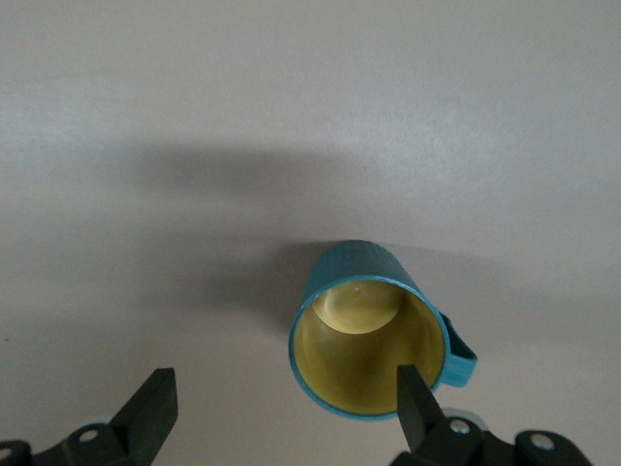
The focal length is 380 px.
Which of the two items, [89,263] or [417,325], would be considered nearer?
[417,325]

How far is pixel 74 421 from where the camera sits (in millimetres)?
318

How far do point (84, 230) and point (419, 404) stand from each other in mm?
270

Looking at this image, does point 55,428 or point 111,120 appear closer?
point 111,120

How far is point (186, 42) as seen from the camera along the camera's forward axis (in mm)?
251

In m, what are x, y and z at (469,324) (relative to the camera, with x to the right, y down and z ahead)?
(0.118, 0.068, 0.282)

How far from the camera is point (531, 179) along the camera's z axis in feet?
0.847

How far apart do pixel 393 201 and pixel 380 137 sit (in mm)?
45

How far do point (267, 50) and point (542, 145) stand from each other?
7.76 inches

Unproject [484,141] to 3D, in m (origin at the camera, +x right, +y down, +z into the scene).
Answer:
(0.117, -0.064, 0.255)

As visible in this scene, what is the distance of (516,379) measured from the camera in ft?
0.949

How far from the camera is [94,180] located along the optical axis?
27.4 centimetres

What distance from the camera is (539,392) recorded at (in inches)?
11.44

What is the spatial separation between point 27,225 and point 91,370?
0.413 ft

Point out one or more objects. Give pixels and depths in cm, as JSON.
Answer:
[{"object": "cup", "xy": [363, 335], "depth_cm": 28.2}]

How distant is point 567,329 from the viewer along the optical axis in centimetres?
27.9

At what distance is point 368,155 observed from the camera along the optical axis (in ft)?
0.856
